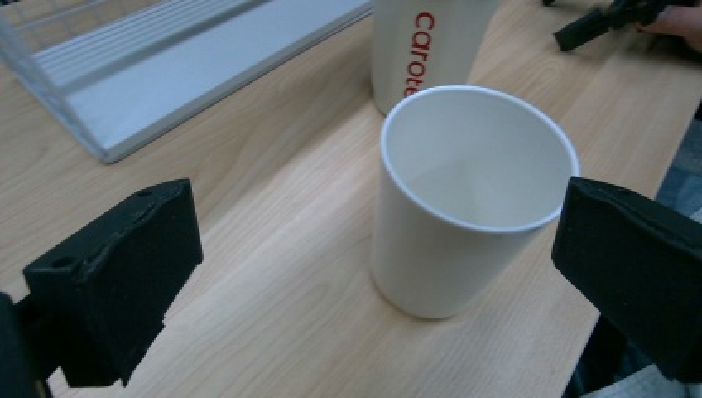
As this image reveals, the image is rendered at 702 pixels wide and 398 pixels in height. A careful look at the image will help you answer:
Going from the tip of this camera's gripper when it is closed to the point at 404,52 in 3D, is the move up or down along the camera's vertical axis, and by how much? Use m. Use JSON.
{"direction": "up", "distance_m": 0.099}

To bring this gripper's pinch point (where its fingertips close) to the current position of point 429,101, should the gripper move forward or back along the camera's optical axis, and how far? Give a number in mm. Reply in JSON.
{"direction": "forward", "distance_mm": 43}

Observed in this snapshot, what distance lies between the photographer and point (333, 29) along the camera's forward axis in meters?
0.36

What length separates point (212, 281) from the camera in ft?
0.69

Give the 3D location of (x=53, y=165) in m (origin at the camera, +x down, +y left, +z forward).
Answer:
(-0.025, 0.213, 0.256)

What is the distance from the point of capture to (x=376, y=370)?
183 mm

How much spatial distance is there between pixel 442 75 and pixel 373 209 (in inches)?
4.04

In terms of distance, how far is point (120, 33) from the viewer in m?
0.33

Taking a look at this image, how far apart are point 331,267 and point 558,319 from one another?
132mm

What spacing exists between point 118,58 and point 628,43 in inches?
19.58

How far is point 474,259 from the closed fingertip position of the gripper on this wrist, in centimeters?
4.6

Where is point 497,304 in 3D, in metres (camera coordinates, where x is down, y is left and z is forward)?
(0.060, -0.084, 0.205)

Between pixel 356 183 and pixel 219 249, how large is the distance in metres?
0.10

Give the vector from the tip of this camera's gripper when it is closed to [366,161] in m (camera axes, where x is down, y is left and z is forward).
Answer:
(-0.030, -0.002, 0.154)

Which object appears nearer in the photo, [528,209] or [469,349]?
[528,209]

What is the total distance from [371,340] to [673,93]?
35.9 cm

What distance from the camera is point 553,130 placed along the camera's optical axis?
0.14 meters

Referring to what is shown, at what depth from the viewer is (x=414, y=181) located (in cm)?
19.5

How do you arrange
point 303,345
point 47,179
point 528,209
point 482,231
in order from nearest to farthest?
1. point 482,231
2. point 528,209
3. point 303,345
4. point 47,179

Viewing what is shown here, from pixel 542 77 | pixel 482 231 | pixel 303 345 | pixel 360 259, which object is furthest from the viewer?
pixel 542 77

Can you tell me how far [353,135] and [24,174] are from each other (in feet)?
0.77

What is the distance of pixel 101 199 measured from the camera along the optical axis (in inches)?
9.41

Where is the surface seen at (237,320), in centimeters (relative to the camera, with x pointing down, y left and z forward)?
(6.7, 6.2, 19.7)

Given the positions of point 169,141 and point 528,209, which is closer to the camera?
point 528,209

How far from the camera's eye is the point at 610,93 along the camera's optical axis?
324 millimetres

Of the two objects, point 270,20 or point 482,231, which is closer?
point 482,231

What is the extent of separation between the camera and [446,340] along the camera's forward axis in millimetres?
193
